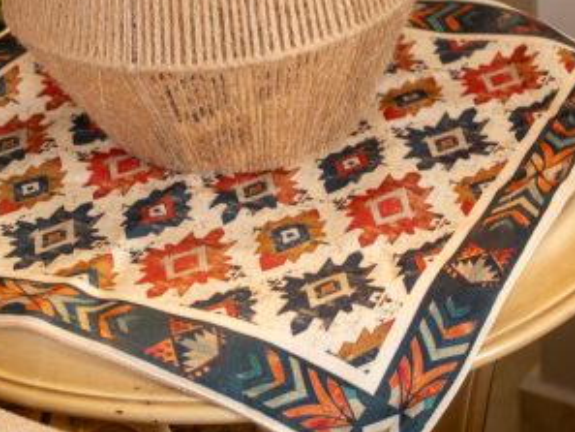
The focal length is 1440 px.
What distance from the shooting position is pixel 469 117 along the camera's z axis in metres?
1.06

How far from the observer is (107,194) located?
1.03 m

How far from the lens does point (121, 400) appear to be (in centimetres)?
87

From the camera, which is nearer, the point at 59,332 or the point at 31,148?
the point at 59,332

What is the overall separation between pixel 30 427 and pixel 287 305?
0.69ft

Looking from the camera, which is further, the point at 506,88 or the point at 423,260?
the point at 506,88

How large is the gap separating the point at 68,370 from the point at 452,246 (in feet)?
0.84

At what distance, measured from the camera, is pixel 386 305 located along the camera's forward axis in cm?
89

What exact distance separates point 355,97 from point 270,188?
9cm

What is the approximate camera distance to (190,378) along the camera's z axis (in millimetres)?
861

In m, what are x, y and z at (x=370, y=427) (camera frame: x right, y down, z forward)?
(0.05, 0.12, 0.85)

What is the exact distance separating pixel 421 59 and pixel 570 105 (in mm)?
147

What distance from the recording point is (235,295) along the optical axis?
0.91 m

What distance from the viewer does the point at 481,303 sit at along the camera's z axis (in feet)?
2.95

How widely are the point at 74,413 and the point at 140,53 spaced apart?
0.75 ft

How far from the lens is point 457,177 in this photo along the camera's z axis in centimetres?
100

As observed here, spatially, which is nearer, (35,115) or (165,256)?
(165,256)

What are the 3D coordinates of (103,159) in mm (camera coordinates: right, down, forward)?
(-137, -42, 1070)

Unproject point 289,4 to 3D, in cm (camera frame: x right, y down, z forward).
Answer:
(0, -13, 91)

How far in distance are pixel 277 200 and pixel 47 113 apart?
233mm

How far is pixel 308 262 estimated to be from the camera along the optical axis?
0.94m
